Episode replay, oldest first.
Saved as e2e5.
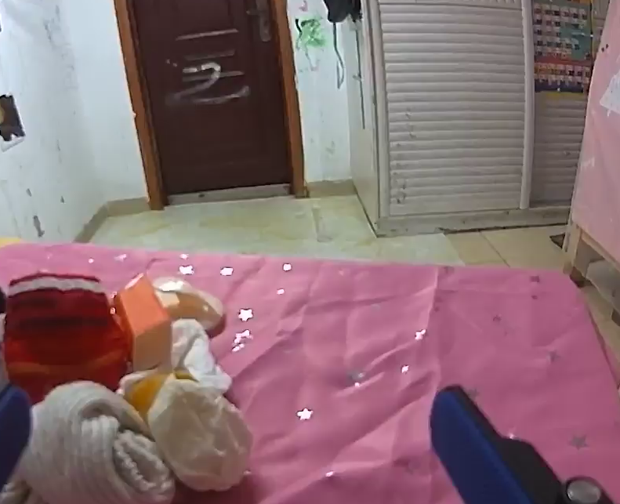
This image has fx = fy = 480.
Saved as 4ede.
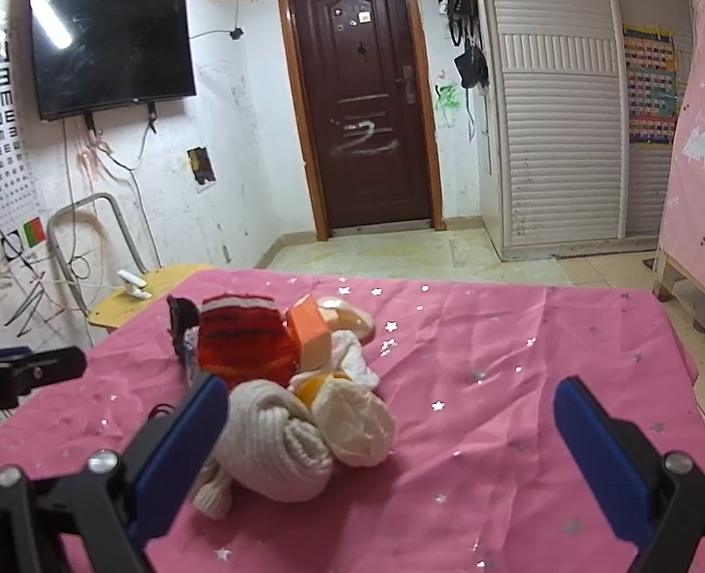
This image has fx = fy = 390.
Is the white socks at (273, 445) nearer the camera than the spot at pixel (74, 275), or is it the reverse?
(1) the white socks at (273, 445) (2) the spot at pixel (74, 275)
1
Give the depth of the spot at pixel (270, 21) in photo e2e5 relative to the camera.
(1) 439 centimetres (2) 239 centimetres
2
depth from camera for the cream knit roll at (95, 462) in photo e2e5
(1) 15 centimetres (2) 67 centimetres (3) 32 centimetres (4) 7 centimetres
1
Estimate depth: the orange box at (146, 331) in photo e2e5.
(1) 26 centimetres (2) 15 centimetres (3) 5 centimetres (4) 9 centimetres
1
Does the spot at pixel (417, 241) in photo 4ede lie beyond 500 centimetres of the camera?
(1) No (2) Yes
1
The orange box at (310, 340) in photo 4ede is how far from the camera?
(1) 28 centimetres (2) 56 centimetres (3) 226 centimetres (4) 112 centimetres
1
